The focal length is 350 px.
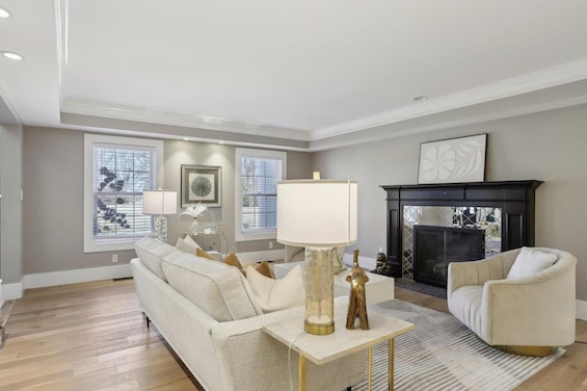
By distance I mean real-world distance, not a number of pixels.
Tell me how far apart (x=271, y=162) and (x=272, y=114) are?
1731 mm

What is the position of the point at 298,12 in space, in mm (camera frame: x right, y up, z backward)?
(34, 1229, -2350)

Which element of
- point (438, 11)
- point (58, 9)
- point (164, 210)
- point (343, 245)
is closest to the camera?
point (343, 245)

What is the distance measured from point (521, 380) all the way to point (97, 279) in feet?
16.8

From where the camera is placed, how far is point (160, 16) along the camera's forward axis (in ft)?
7.80

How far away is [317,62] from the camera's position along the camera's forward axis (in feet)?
10.6

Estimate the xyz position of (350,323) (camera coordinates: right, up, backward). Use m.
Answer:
(0.27, -0.61, -1.65)

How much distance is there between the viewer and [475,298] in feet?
9.51

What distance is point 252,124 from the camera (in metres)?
5.80

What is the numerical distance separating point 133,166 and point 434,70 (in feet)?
14.4

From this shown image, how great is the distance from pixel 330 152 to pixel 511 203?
3461 millimetres

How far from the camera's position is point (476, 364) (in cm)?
253

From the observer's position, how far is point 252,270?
79.1 inches

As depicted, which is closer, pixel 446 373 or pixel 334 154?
pixel 446 373

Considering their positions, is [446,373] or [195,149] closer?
[446,373]

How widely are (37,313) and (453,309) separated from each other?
413 centimetres

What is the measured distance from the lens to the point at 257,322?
1.66 meters

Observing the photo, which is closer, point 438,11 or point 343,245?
point 343,245

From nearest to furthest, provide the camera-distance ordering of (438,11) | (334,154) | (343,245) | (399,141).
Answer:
(343,245) → (438,11) → (399,141) → (334,154)

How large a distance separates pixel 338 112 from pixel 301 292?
3.61m

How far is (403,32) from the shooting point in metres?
2.64

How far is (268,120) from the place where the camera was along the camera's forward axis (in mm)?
5564

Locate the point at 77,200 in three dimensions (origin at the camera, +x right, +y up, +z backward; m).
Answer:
(-3.06, -0.07, -4.86)
